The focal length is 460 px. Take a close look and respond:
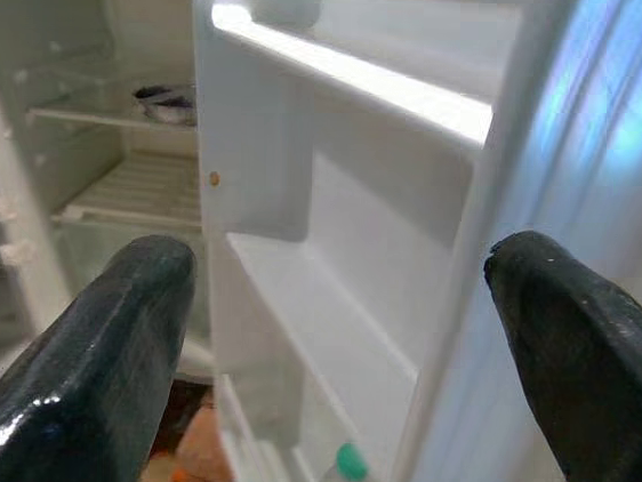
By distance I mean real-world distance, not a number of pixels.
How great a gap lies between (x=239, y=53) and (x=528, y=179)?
326 mm

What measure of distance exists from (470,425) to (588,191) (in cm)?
10.9

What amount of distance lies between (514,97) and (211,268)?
1.394 feet

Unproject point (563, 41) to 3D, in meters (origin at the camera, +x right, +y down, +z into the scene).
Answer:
(0.066, -0.055, 0.125)

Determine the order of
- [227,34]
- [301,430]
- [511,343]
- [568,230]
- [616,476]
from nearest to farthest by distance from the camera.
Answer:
[616,476] < [511,343] < [568,230] < [227,34] < [301,430]

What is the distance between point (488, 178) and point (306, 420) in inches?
19.76

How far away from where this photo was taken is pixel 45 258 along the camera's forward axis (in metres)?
0.786

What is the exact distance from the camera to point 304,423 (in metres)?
0.583

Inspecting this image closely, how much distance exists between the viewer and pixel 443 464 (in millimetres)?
212

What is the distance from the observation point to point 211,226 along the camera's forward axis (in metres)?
0.485

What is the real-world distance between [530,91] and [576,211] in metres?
0.048

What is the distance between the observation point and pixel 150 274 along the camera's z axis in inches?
3.07

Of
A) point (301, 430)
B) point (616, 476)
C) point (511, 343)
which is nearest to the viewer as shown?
point (616, 476)

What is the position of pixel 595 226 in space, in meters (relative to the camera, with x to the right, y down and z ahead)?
(0.095, -0.005, 0.159)

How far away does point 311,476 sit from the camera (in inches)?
21.49

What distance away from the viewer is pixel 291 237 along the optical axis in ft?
1.524

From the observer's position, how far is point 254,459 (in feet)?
1.886

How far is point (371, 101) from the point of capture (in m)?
0.245

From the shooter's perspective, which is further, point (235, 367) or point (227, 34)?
point (235, 367)

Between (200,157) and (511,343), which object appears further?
(200,157)

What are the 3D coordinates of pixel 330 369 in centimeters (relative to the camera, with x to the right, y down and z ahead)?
(0.6, 9.1, 32.8)

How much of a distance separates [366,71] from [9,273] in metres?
0.755

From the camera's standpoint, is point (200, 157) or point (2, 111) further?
point (2, 111)
